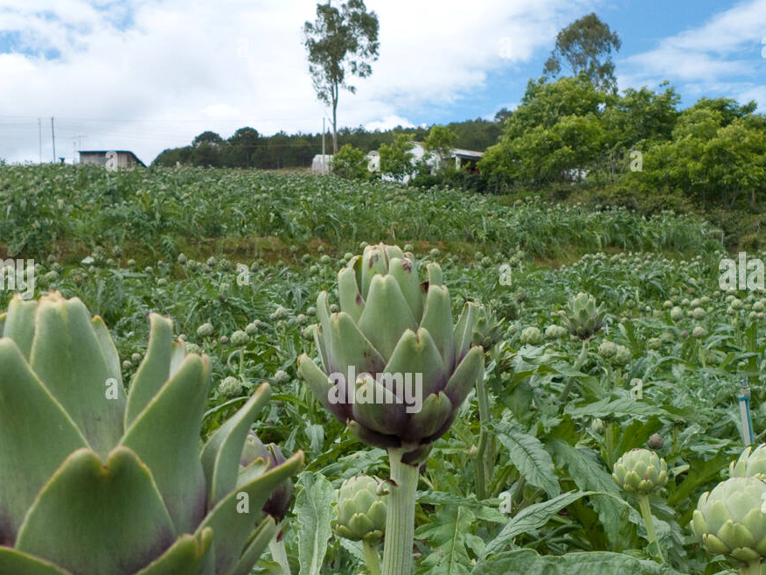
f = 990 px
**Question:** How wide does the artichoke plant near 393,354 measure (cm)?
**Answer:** 10.2 centimeters.

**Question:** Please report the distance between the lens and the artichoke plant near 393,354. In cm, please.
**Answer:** 55.3 centimeters.

